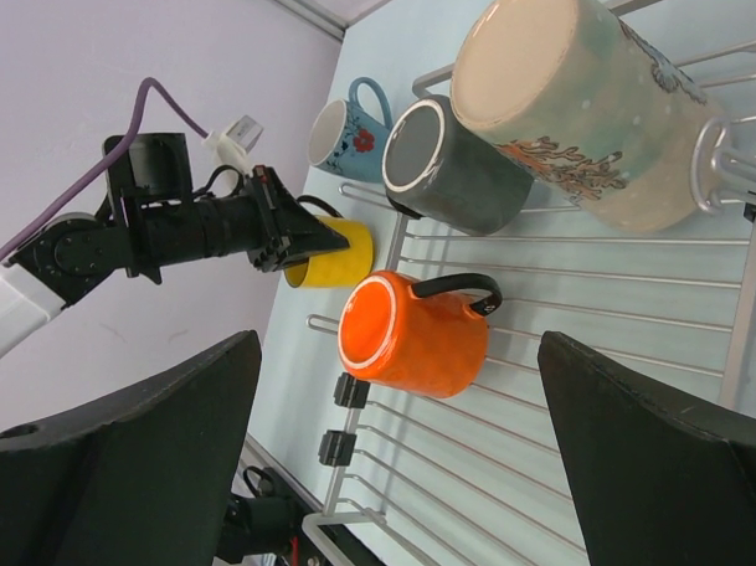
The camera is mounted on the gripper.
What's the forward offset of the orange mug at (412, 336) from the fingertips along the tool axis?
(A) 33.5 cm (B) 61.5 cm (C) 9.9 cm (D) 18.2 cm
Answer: C
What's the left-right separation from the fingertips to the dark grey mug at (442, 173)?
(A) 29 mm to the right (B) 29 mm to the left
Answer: A
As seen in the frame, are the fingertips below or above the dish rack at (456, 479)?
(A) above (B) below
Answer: A
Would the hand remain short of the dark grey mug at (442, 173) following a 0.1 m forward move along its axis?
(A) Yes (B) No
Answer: A
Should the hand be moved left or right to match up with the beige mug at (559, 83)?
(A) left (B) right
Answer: B
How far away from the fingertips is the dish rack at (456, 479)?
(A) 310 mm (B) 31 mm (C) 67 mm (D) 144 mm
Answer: A
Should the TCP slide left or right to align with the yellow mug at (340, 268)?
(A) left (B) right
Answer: A
